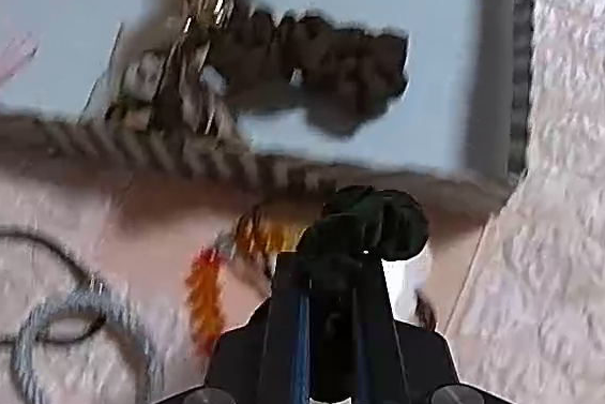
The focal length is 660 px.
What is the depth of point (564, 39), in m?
0.290
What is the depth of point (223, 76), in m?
0.254
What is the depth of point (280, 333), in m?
0.091
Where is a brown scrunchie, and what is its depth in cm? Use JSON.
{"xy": [357, 68], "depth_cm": 25.6}
